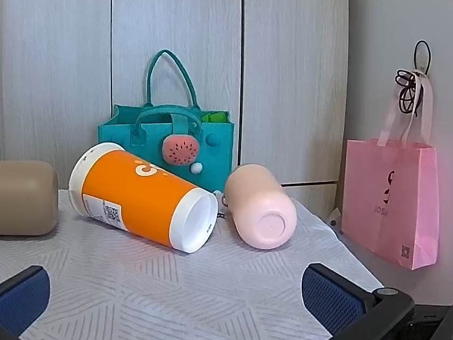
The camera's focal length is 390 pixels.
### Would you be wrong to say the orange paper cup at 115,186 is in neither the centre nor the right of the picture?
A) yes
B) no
B

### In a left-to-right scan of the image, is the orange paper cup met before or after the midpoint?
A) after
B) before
B

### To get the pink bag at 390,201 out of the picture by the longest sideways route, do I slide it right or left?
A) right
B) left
B

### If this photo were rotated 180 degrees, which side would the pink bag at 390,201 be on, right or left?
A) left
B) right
A

